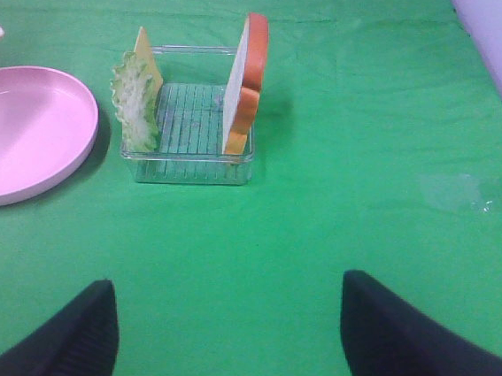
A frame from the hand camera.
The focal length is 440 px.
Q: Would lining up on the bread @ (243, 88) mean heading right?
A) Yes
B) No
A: A
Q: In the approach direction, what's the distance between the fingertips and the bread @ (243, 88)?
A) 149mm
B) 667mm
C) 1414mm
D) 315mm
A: D
